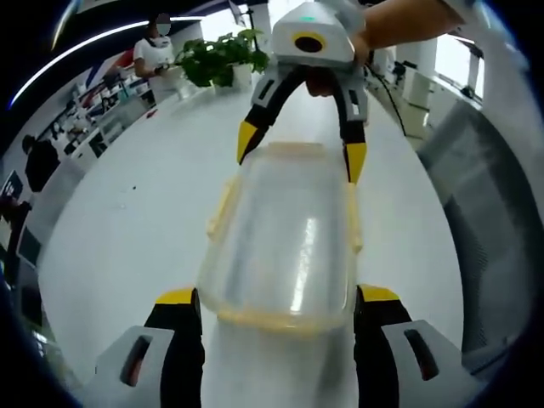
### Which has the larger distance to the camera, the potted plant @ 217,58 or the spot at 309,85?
the potted plant @ 217,58

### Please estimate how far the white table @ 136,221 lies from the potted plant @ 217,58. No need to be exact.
~591 mm

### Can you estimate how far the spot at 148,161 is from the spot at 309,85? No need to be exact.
~411 mm

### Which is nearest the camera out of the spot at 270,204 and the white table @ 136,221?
the spot at 270,204

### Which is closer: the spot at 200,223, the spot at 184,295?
the spot at 184,295

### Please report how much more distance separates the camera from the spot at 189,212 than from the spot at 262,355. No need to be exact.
~119 mm

